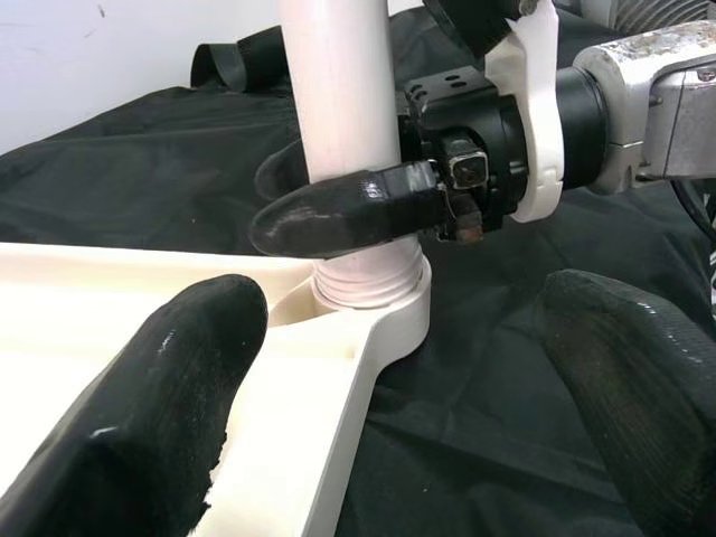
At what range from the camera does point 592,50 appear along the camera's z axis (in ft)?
0.536

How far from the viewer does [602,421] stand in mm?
76

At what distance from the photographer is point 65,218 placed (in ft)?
1.218

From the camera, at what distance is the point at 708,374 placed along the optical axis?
61 millimetres

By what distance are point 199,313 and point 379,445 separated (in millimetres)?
133

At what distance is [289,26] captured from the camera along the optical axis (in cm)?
14.1

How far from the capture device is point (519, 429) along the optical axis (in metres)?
0.186

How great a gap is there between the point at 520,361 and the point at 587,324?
5.41 inches

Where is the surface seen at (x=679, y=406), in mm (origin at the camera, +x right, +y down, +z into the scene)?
(43, 18, 60)

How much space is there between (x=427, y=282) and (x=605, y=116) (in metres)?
0.093

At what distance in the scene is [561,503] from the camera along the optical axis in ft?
0.525

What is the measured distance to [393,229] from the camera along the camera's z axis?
0.147 metres

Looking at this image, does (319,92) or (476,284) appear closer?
(319,92)

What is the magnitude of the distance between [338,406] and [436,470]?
47 mm

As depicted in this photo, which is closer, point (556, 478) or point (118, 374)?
point (118, 374)

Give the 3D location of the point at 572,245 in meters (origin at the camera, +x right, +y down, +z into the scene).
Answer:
(0.122, -0.016, 0.256)

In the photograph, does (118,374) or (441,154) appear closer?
(118,374)

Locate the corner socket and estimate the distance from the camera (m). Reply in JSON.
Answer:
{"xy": [374, 308], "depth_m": 0.191}
